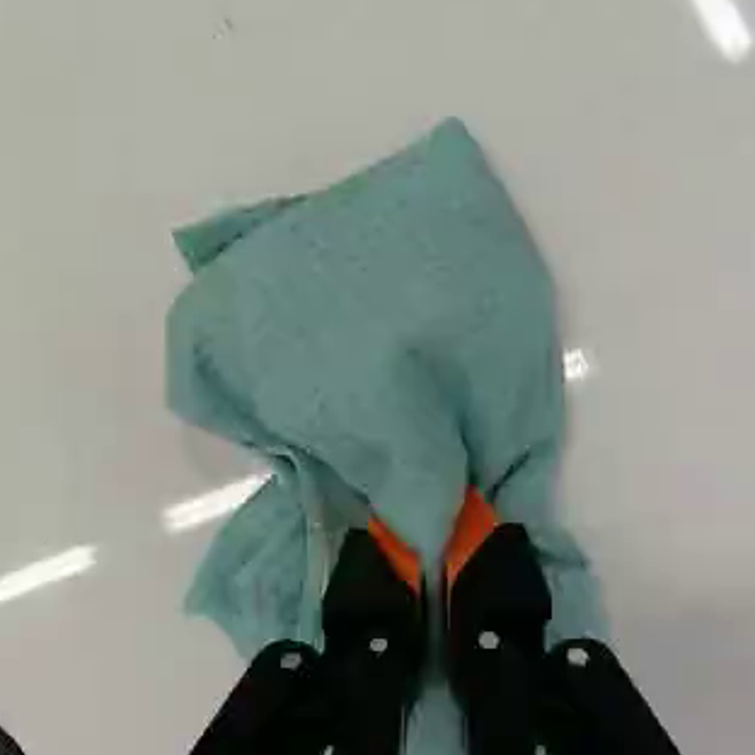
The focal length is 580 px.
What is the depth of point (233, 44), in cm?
27.0
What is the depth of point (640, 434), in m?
0.20
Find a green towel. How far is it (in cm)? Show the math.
Location: (361, 332)
Endpoints: (174, 409), (560, 375)
Apparent size = √((560 − 174)² + (409 − 375)²) = 387 px
Physical size ≈ 14.3 cm
Depth = focal length × physical size / apparent size = 580 × 14.3 / 387 = 21.4 cm
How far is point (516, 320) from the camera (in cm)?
21.4
